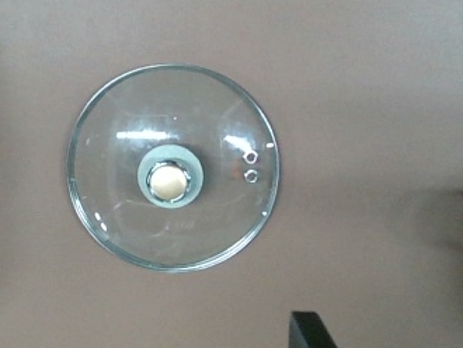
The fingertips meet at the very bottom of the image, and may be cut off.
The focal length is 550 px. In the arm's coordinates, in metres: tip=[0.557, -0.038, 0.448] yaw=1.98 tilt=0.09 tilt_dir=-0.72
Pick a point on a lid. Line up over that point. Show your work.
Lid: at (173, 167)
Going straight down, the gripper lands at: (187, 139)
Error right in the image ≈ -0.014 m
Error up in the image ≈ -0.021 m
Image right, in the arm's axes = (cos(yaw), sin(yaw)) = (cos(1.98), sin(1.98)) = (-0.398, 0.917)
Image up, in the arm's axes = (-sin(yaw), cos(yaw)) = (-0.917, -0.398)
Move = error right · image right + error up · image up = -0.014 · (-0.398, 0.917) + (-0.021) · (-0.917, -0.398) = (0.025, -0.004) m
New position = tip + move = (0.557, -0.038) + (0.025, -0.004) = (0.582, -0.042) m
Length of the move = √(0.025² + (-0.004)²) = 0.025 m
Already lined up (within 0.02 m)? 0.025 ≥ 0.02, so no
